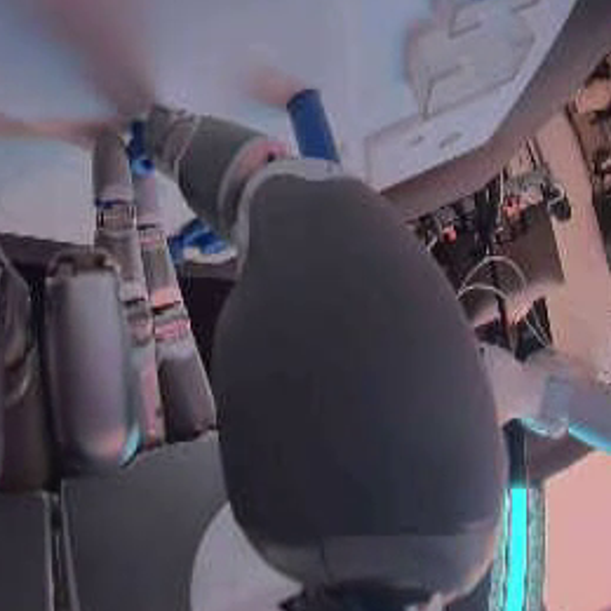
The spot at x=5, y=66 is how far from the camera? -> 5.7 cm
The spot at x=372, y=156 is how far from the camera? -> 24.8 cm
The peg seen at x=304, y=121 is how far from the camera? -> 12.7 cm
The spot at x=24, y=203 is how far from the camera? -> 12.5 cm
The spot at x=341, y=132 is how far from the camera? -> 19.9 cm
The spot at x=175, y=5 is how far from the camera? -> 7.5 cm
What's the camera's distance to the spot at x=189, y=3? -> 7.6 cm
Say the depth of the spot at x=264, y=90. -> 13.3 cm
